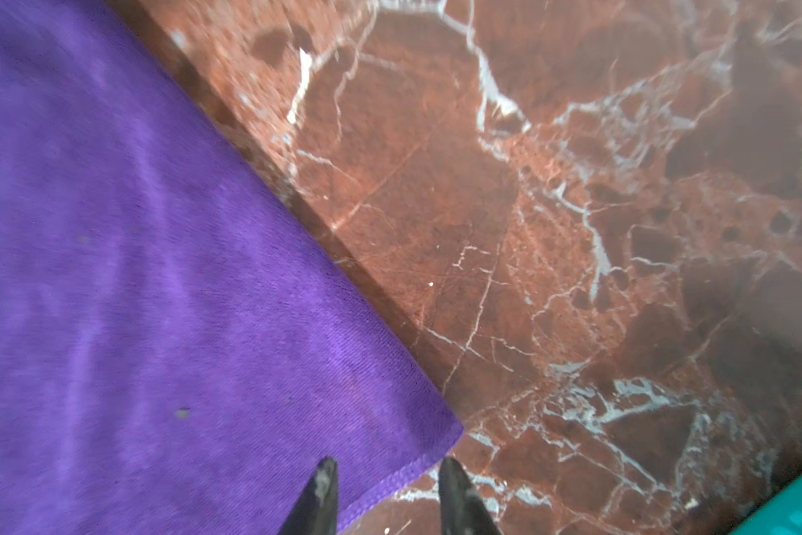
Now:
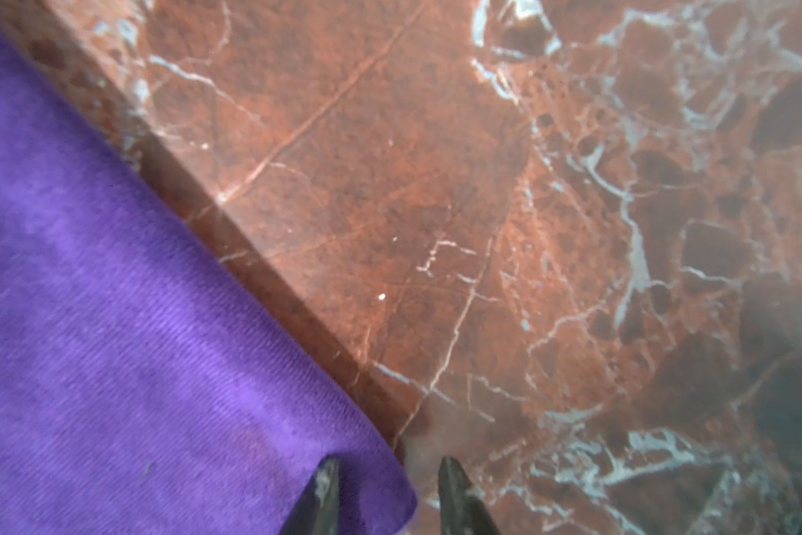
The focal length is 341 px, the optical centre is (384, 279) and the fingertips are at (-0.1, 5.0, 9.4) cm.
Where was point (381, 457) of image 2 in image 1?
[436, 392]
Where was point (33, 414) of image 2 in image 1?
[223, 362]
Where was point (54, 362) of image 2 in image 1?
[238, 328]
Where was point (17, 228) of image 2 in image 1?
[230, 247]
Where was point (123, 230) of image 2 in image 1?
[289, 244]
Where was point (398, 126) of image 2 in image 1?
[436, 179]
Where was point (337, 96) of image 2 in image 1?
[400, 165]
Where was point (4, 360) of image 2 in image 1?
[213, 326]
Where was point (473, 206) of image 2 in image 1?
[485, 224]
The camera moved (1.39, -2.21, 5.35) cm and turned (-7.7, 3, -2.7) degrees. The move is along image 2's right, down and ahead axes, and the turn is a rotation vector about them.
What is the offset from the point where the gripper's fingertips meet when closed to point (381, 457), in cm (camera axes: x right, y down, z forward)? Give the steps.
Match in image 1: (436, 392)
Lens distortion: small
Without the rotation = (436, 392) rotated by (7.7, -3, 2.7) degrees = (412, 344)
Shift in y = 344 − 457 = -113 px
Pixels from centre = 344 − 279 = 65 px
Depth = (focal length × move down − pixels from centre × move ahead) ÷ shift = (341 × (-2.21) − 65 × 5.35) ÷ (-113) = (-753.61 − 347.75) ÷ (-113) = -1101.36 ÷ (-113) = 9.7 cm
Right of the camera ≈ -0.1 cm
Down from the camera ≈ 4.8 cm
From the fingertips = (right, down, depth) − fingertips = (-0.1, 4.8, 9.7) − (-0.1, 5.0, 9.4) = (0.0, -0.2, 0.3) cm
Is that point where the fingertips would close? yes
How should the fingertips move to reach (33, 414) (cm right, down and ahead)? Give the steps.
Match in image 1: (223, 362)
Lens distortion: small
Without the rotation = (223, 362) rotated by (7.7, -3, 2.7) degrees = (202, 308)
Shift in x = 202 − 33 = 169 px
Pixels from centre = 202 − 384 = -182 px
Depth = (focal length × move right − pixels from centre × move ahead) ÷ shift = (341 × 1.39 − (-182) × 5.35) ÷ 169 = (473.99 − (-973.7)) ÷ 169 = 1447.69 ÷ 169 = 8.6 cm
Right of the camera ≈ -8.9 cm
Down from the camera ≈ 3.2 cm
From the fingertips = (right, down, depth) − fingertips = (-8.9, 3.2, 8.6) − (-0.1, 5.0, 9.4) = (-8.8, -1.8, -0.8) cm
Is that point where the fingertips would close? no
